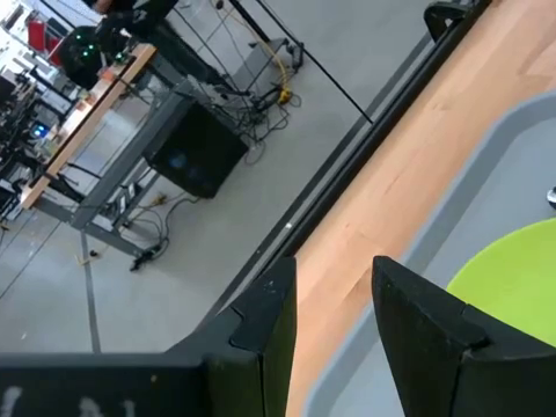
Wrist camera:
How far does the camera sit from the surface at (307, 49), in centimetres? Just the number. 290.4
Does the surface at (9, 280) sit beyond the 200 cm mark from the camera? yes
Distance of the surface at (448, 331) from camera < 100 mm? yes
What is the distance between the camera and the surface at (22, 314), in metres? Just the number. 3.890
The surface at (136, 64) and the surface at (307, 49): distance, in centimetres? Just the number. 128.4
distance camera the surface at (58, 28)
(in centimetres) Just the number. 324.0
